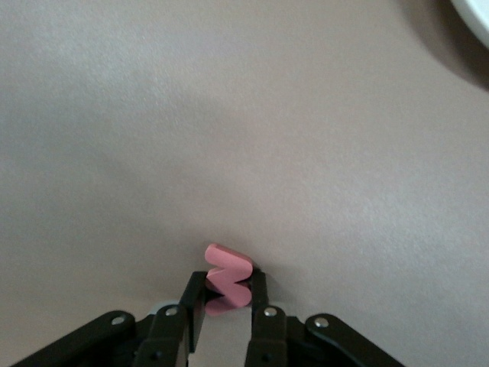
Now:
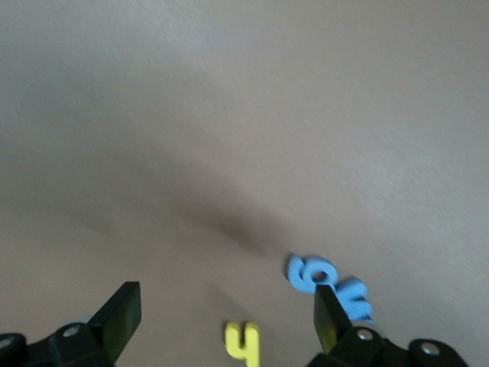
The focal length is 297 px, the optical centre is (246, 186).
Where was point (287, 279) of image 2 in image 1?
out of view
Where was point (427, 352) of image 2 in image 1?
on the gripper
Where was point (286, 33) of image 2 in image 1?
[175, 233]
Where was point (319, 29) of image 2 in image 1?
[213, 225]
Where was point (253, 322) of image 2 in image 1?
out of view
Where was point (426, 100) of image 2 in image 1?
[351, 290]
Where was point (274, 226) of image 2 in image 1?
out of view
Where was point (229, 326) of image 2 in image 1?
out of view
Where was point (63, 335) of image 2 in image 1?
on the gripper
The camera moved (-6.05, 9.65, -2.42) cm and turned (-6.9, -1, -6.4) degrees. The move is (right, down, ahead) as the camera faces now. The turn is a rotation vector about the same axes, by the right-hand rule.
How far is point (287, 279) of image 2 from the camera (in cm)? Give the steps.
In image 1: out of view, so can't triangulate
Estimated depth ≈ 21.0 cm
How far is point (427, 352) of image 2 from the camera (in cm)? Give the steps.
In image 1: it moves with the camera, so can't triangulate
Estimated depth ≈ 9.3 cm
